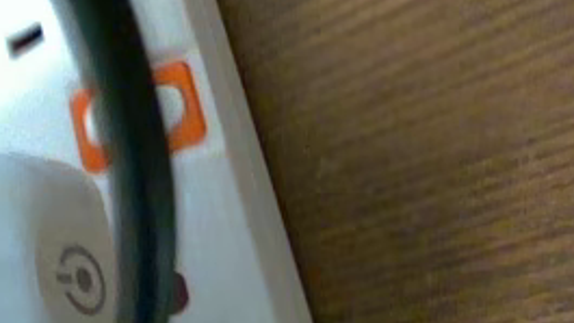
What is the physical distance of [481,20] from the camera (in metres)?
0.13

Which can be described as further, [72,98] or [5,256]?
[72,98]

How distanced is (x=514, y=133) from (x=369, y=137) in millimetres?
24

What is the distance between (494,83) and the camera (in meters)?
0.13

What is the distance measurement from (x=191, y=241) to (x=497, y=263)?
5.0 cm

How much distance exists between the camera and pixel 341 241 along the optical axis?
0.427ft

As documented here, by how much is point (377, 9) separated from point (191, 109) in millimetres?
41

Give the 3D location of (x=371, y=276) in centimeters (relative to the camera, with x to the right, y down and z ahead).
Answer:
(1.4, 2.0, 12.7)

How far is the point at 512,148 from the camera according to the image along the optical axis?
4.88 inches

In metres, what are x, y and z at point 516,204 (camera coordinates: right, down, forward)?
(0.037, 0.007, 0.122)

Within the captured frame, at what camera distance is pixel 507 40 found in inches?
5.04

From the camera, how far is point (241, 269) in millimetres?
112

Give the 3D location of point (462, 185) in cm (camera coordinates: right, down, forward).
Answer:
(2.9, 0.4, 12.5)

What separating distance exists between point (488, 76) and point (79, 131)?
0.235 ft

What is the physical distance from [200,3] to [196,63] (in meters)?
0.02

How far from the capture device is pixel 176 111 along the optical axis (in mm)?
122

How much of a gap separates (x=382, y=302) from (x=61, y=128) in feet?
0.21

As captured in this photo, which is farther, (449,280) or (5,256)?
(449,280)

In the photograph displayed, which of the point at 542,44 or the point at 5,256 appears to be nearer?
the point at 5,256

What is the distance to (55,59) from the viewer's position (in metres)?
0.13

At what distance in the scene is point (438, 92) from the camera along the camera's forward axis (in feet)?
0.43
